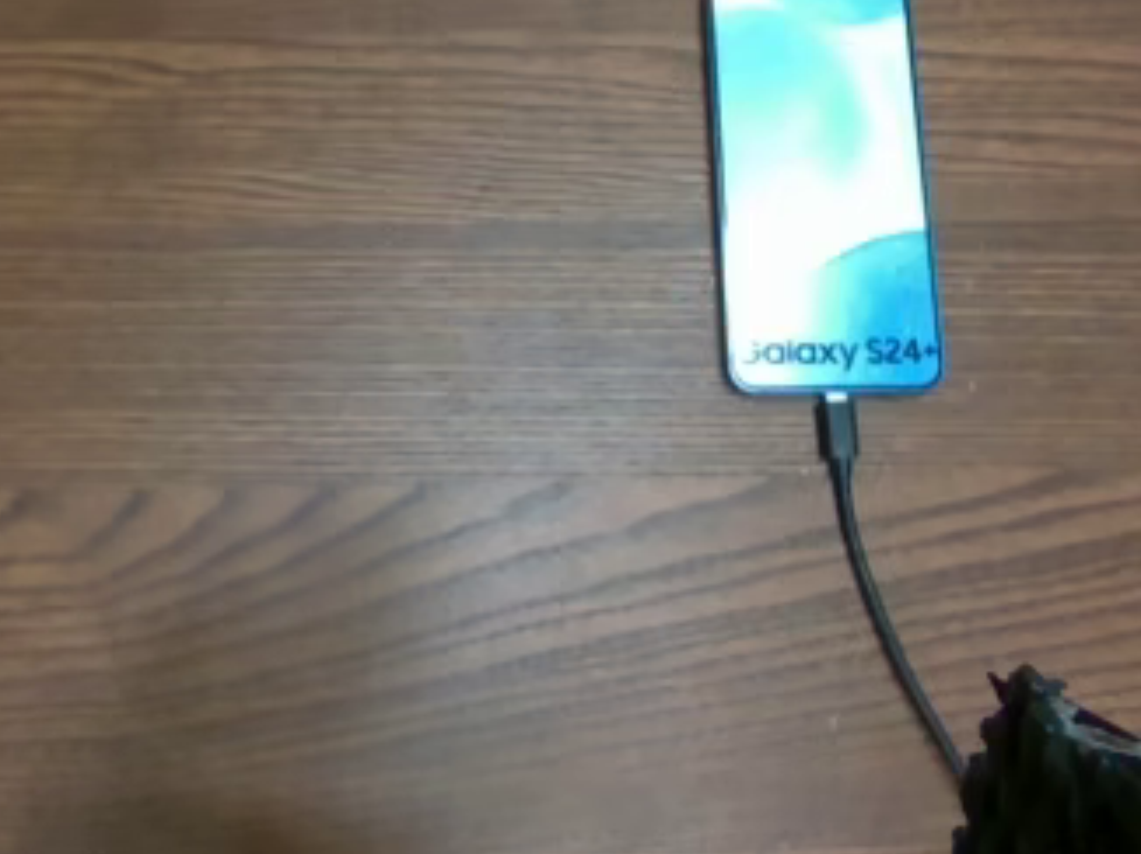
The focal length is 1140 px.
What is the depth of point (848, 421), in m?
0.390
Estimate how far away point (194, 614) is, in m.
0.373
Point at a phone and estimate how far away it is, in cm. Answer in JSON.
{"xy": [834, 327], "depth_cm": 39.3}
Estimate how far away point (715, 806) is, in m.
0.369
